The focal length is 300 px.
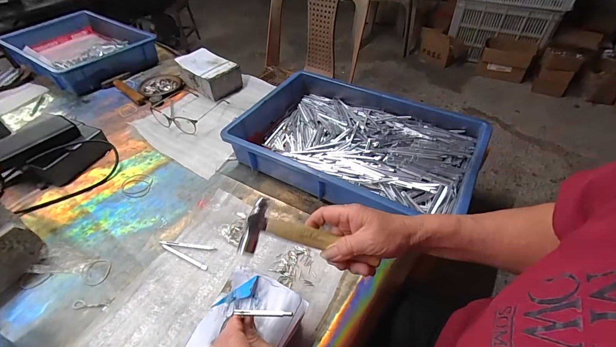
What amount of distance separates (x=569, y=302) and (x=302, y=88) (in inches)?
24.08

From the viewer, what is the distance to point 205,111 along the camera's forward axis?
2.419ft

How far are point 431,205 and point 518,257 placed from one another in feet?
0.549

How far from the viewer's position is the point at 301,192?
55.8cm

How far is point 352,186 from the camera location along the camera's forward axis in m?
0.464

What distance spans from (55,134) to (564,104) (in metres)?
1.920

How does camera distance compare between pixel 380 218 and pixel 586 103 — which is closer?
pixel 380 218

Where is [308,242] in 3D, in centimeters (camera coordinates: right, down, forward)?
(0.1, 7.6, 33.4)

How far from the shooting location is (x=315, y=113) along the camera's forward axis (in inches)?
26.72

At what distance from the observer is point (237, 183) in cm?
57.4

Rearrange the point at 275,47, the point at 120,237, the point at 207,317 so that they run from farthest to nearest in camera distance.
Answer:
the point at 275,47 → the point at 120,237 → the point at 207,317

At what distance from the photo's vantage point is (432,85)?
171.4 centimetres

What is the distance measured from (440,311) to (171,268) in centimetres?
40.4

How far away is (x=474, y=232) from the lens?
0.327m

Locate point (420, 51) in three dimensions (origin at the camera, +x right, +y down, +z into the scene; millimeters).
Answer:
(671, -729, 1813)

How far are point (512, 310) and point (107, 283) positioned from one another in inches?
19.46

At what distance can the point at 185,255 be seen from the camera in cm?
46.8

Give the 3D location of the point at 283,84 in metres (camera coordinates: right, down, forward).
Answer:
(-0.052, -0.194, 0.660)

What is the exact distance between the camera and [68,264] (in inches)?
17.71

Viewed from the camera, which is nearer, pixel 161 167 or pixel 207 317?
pixel 207 317

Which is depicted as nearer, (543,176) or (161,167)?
(161,167)

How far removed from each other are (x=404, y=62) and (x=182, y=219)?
1749mm

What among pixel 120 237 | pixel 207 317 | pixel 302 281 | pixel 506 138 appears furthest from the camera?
pixel 506 138
